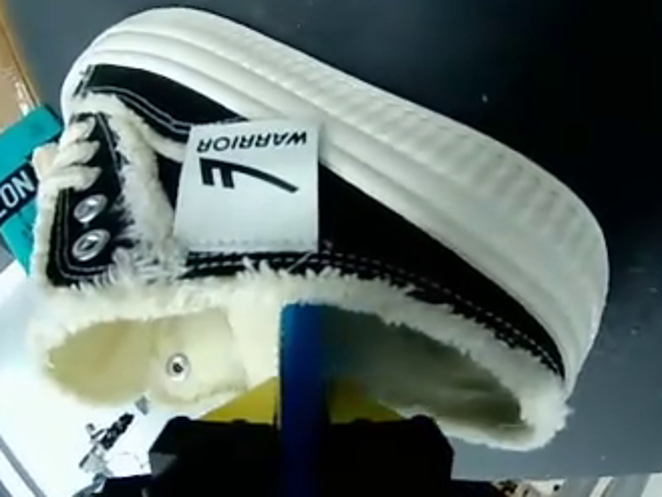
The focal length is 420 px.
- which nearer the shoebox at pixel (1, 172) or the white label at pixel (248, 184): the white label
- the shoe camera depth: 0.088 m
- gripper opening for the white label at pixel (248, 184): 0.035 m
